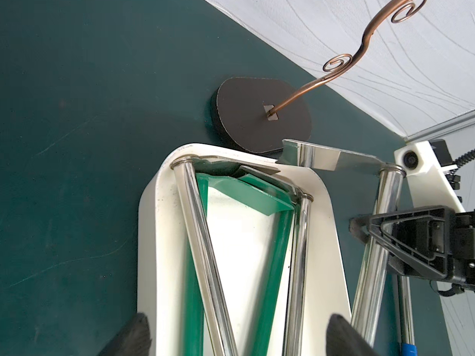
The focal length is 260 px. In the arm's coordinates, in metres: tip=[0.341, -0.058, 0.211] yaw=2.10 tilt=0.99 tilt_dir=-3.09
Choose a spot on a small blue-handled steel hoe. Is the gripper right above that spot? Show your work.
Small blue-handled steel hoe: pixel (372, 280)
Going straight down, the gripper lands at: (119, 306)
Gap right in the image ≈ 0.185 m
Gap up in the image ≈ 0.021 m
Image right, in the arm's axes = (cos(yaw), sin(yaw)) = (cos(2.10), sin(2.10)) = (-0.505, 0.863)
Image up, in the arm's axes = (-sin(yaw), cos(yaw)) = (-0.863, -0.505)
Move = gap right · image right + gap up · image up = 0.185 · (-0.505, 0.863) + 0.021 · (-0.863, -0.505) = (-0.112, 0.149) m
Goal = tip + move = (0.341, -0.058) + (-0.112, 0.149) = (0.229, 0.091) m
Distance to move = √((-0.112)² + 0.149²) = 0.186 m
Lined up (within 0.02 m)? 0.186 ≥ 0.02, so no
